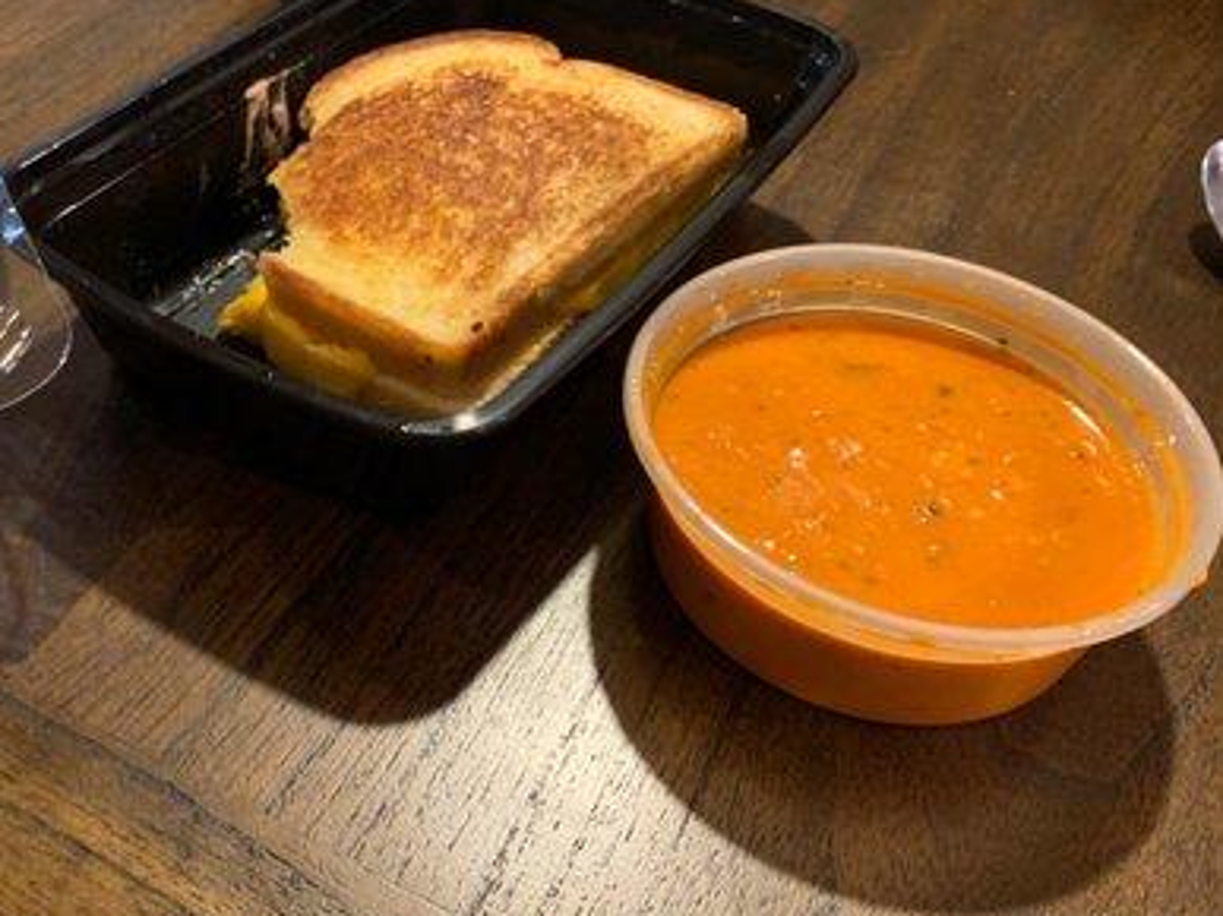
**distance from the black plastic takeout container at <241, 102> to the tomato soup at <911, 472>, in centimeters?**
18.5 cm.

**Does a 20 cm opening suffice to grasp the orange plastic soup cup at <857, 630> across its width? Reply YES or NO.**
YES.

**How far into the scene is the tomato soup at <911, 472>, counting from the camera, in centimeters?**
40.4 cm.

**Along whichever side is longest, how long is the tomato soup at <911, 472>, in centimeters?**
10.6 cm.

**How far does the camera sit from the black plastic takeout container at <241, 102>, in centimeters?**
48.3 cm.

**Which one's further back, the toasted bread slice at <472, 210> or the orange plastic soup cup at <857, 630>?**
The toasted bread slice.

